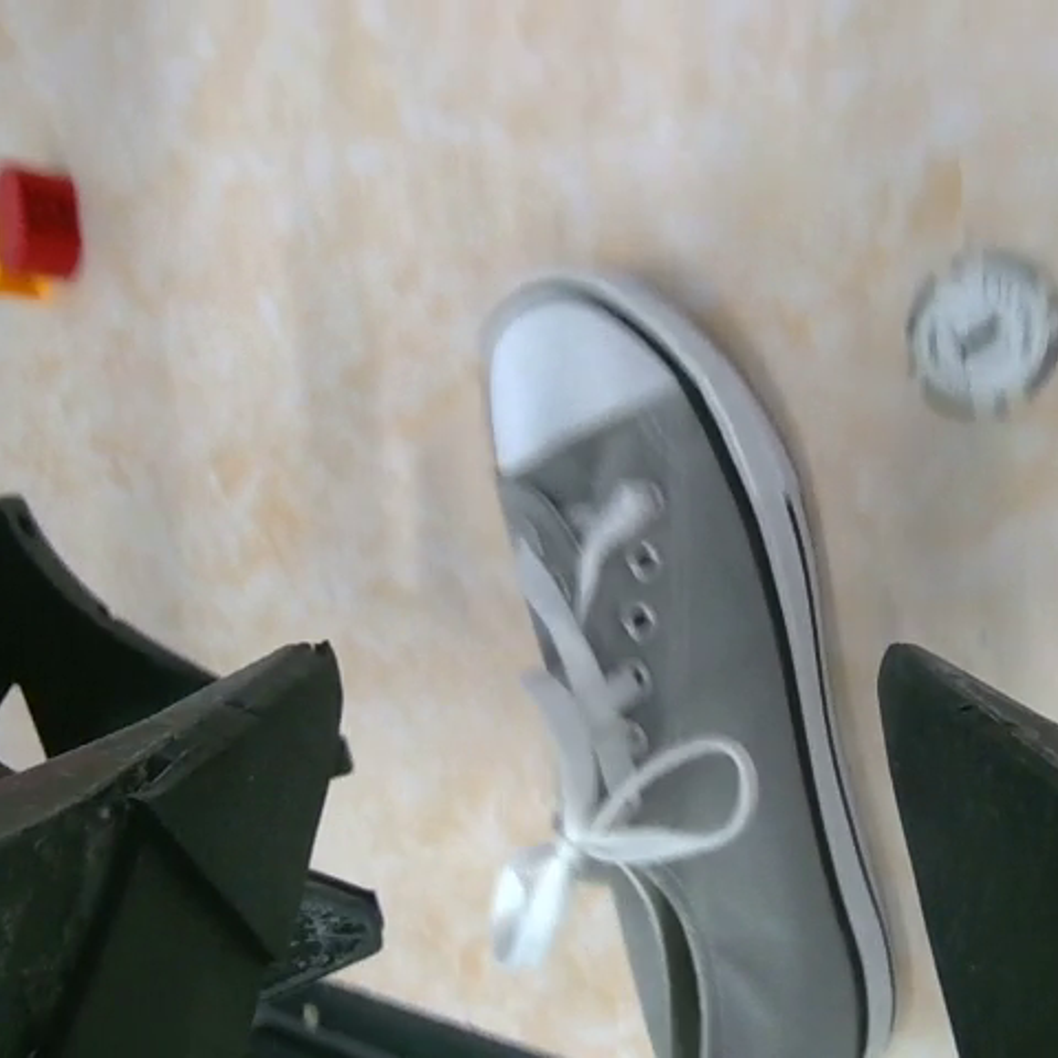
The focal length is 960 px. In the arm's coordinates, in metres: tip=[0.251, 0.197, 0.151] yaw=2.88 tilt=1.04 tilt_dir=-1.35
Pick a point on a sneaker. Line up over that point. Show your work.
Sneaker: at (649, 486)
Going straight down, the gripper lands at: (927, 611)
Error right in the picture ≈ -0.061 m
Error up in the picture ≈ 0.034 m
Picture right, in the arm's axes = (cos(yaw), sin(yaw)) = (cos(2.88), sin(2.88)) = (-0.966, 0.259)
Picture up, in the arm's axes = (-sin(yaw), cos(yaw)) = (-0.259, -0.966)
Move = error right * picture right + error up * picture up = -0.061 * (-0.966, 0.259) + 0.034 * (-0.259, -0.966) = (0.050, -0.049) m
Target = tip + move = (0.251, 0.197) + (0.050, -0.049) = (0.301, 0.148) m
Length of the move = sqrt(0.050^2 + (-0.049)^2) = 0.070 m
Lined up already (within 0.02 m)? 0.070 >= 0.02, so no
